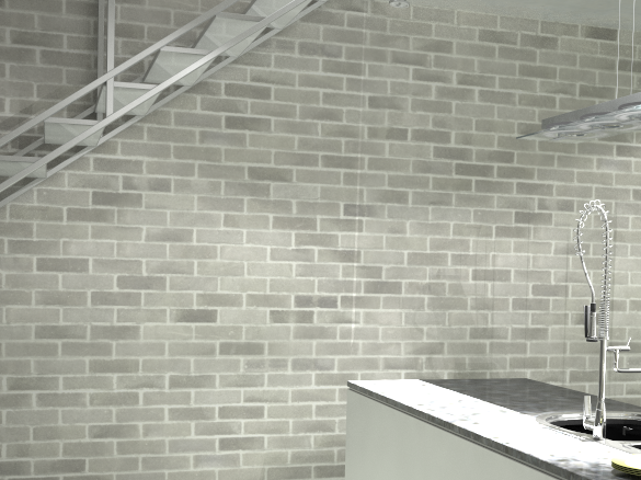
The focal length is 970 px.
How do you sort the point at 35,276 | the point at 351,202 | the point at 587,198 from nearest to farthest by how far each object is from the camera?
the point at 35,276 → the point at 351,202 → the point at 587,198

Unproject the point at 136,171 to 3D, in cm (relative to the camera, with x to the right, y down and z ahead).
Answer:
(-96, -36, 520)

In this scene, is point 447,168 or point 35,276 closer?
point 35,276

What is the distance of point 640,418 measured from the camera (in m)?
3.45

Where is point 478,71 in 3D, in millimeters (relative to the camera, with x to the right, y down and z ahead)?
(928, -984, 5738)

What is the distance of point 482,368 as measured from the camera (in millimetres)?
5712

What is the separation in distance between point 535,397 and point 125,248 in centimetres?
237

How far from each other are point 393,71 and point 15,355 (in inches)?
101

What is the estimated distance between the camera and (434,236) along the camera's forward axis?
5645mm

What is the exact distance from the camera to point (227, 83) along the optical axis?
5.34 m

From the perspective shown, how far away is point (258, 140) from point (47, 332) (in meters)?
1.50

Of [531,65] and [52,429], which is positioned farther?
[531,65]

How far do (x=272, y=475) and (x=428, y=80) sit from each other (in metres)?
2.42

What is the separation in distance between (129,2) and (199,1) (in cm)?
36

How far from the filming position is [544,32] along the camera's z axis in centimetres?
586

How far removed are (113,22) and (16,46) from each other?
1008 millimetres

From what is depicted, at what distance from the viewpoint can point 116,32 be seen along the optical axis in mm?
5194

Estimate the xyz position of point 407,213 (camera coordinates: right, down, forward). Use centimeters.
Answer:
(50, -15, 560)

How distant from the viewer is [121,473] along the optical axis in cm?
515

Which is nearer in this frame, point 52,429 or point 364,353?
point 52,429

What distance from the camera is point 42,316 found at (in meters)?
5.06

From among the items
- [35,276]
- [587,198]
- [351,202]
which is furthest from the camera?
[587,198]

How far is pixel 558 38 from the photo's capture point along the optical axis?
588 cm
